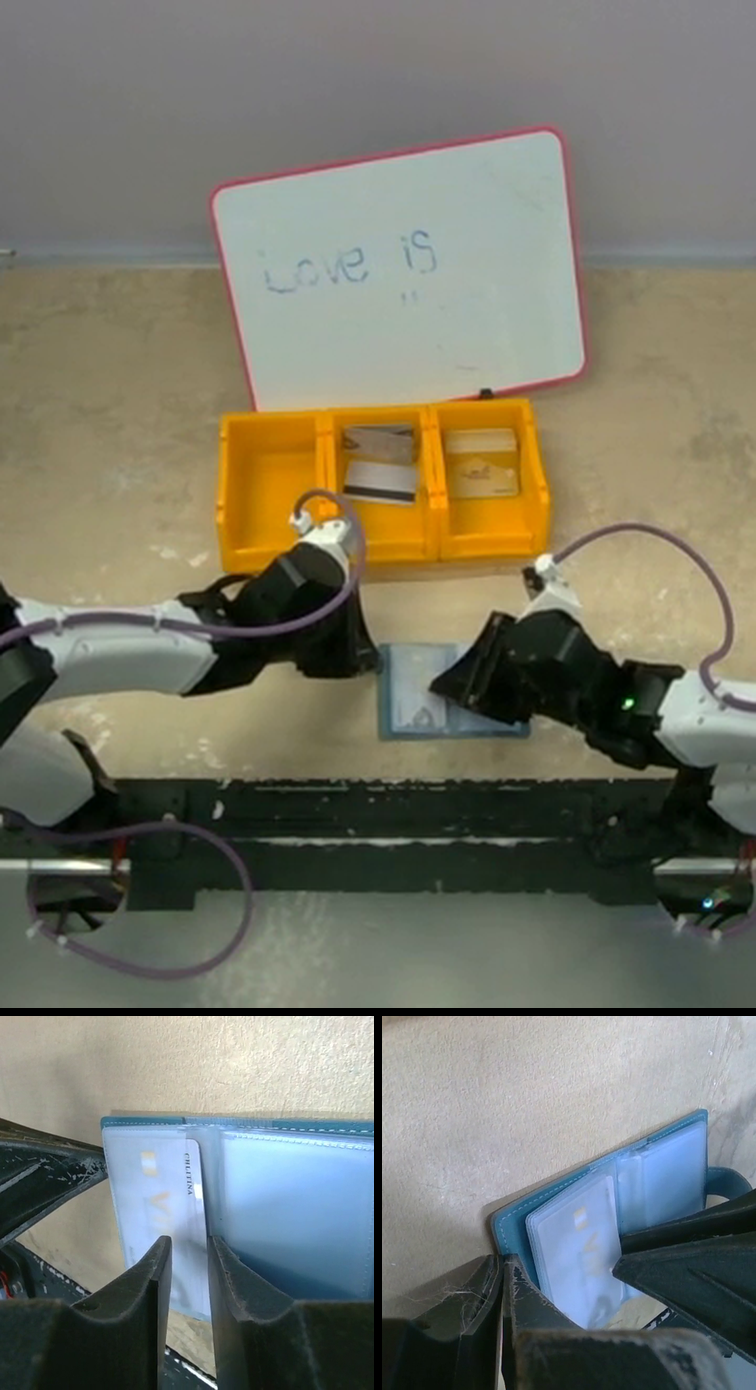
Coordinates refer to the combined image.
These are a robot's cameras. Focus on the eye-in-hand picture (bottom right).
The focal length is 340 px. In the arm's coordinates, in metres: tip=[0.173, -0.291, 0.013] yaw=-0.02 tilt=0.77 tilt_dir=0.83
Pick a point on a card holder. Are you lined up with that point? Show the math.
Card holder: pixel (513, 1220)
Spot straight below the gripper: (497, 1258)
Offset right in the image ~ 0.005 m
Offset up in the image ~ 0.019 m
Image right, in the arm's axes = (cos(yaw), sin(yaw)) = (cos(-0.02), sin(-0.02)) = (1.000, -0.020)
Image up, in the arm's axes = (-sin(yaw), cos(yaw)) = (0.020, 1.000)
Move = offset right * image right + offset up * image up = 0.005 * (1.000, -0.020) + 0.019 * (0.020, 1.000) = (0.005, 0.019) m
Target = tip + move = (0.173, -0.291) + (0.005, 0.019) = (0.178, -0.272) m
Length of the move = sqrt(0.005**2 + 0.019**2) = 0.01965 m
Lined up (within 0.02 m)? 0.01965 < 0.02, so yes
